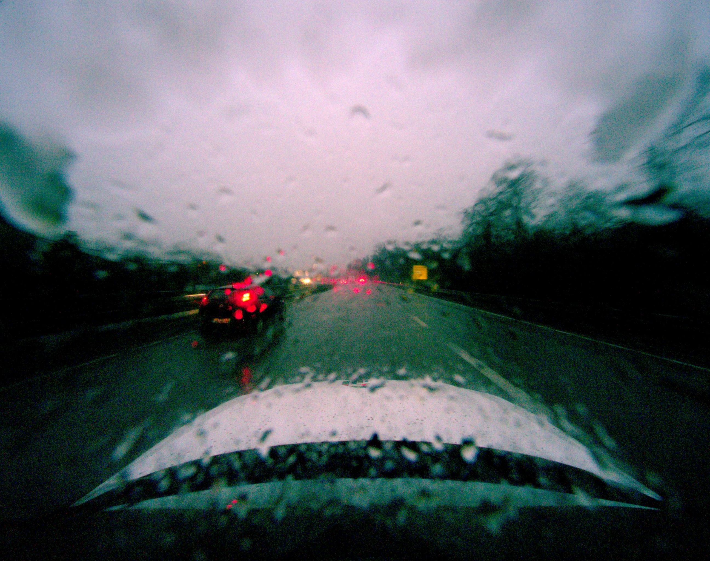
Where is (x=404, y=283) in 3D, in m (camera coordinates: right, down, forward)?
(7.33, 0.78, 43.87)

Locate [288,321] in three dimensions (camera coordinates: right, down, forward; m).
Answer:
(-2.70, 1.60, 9.99)

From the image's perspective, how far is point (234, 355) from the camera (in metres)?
5.52

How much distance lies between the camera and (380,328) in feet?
28.3

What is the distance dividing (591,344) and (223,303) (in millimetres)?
8647

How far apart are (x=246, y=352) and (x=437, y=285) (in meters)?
40.0

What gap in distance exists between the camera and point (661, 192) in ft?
74.3

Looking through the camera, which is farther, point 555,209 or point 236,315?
point 555,209

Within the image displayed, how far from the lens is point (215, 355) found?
566 centimetres

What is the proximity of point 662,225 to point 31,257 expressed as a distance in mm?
48924

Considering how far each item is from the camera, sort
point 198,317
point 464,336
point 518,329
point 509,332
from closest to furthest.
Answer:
1. point 198,317
2. point 464,336
3. point 509,332
4. point 518,329

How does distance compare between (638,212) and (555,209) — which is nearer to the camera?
(638,212)

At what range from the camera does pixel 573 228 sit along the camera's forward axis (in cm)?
3838

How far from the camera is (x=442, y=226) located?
42.1 metres

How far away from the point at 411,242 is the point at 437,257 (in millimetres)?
4847

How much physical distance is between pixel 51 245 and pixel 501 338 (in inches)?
1049

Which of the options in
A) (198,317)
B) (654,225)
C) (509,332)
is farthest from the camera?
(654,225)

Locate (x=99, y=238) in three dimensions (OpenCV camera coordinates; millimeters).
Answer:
(-21456, -3284, 21840)

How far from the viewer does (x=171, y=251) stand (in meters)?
35.0

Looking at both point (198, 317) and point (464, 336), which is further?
point (464, 336)

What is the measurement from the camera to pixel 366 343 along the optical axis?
259 inches

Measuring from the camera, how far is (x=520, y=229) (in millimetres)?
35968

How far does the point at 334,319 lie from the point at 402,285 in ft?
113
